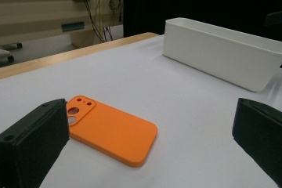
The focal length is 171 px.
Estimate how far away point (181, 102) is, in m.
0.323
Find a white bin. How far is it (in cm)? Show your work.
Pixel: (225, 55)
Edges: (164, 41), (278, 69)
Size in the image = √((278 − 164)² + (69 − 41)²) = 117 px
Physical size ≈ 25.8 cm
Depth = focal length × physical size / size in the image = 171 × 25.8 / 117 = 37.7 cm
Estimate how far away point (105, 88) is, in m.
0.341
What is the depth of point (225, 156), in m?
0.231
